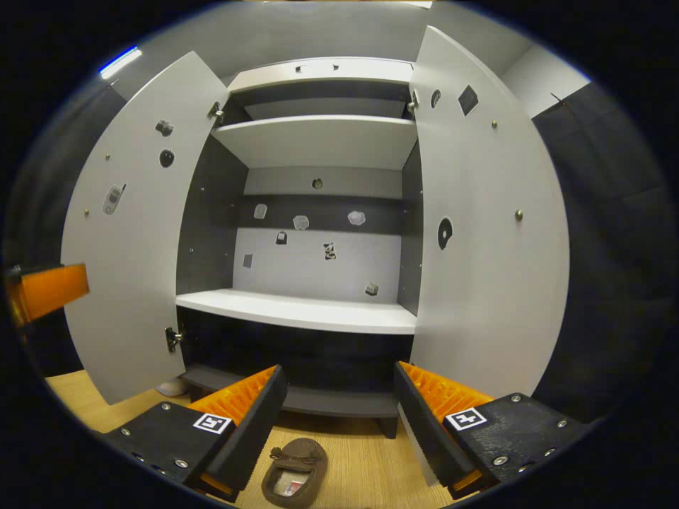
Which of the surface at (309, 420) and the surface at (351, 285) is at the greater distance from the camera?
Probably the surface at (351, 285).

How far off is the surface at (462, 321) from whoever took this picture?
195 millimeters or so.

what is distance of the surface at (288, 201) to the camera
The camera is 662 millimeters from the surface at (288, 201).

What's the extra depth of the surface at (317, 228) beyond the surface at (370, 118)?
About 264 millimeters.

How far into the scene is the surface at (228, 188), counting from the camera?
About 565 millimeters.

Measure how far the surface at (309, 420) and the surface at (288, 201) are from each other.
The distance is about 693 millimeters.

